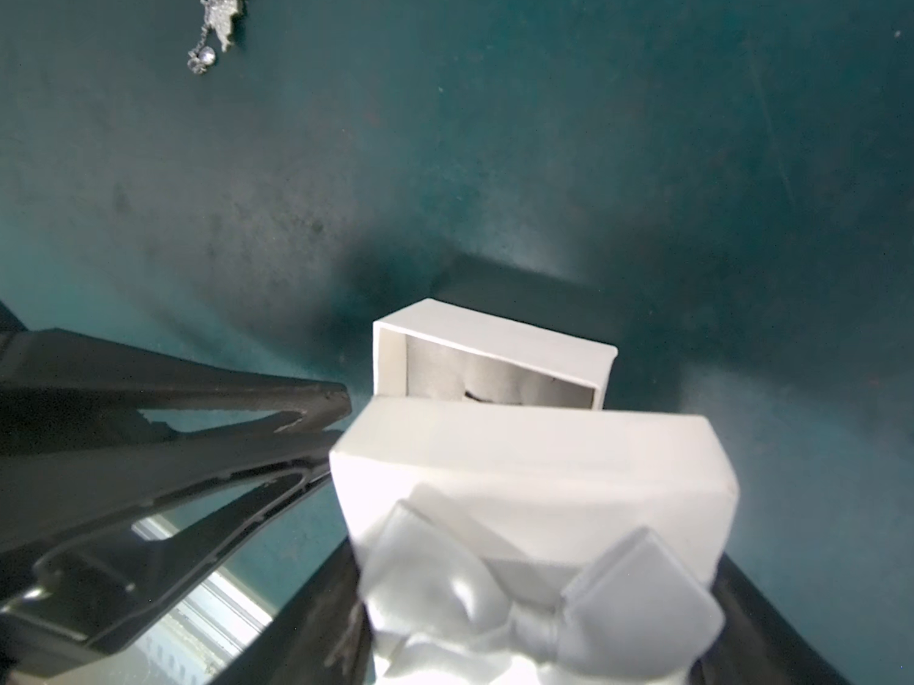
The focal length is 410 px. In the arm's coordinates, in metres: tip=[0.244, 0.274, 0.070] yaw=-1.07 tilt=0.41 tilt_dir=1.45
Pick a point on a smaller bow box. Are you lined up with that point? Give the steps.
Smaller bow box: at (537, 525)
Where the gripper would land: (520, 545)
Gap right in the image: about 0.010 m
Gap up in the image: about 0.024 m
Image right, in the arm's axes = (cos(yaw), sin(yaw)) = (cos(-1.07), sin(-1.07)) = (0.480, -0.877)
Image up, in the arm's axes = (-sin(yaw), cos(yaw)) = (0.877, 0.480)
Move = gap right * image right + gap up * image up = 0.010 * (0.480, -0.877) + 0.024 * (0.877, 0.480) = (0.026, 0.003) m
Goal = tip + move = (0.244, 0.274) + (0.026, 0.003) = (0.270, 0.277) m
Length of the move = sqrt(0.026^2 + 0.003^2) = 0.026 m
Lined up (within 0.02 m)? 0.026 >= 0.02, so no
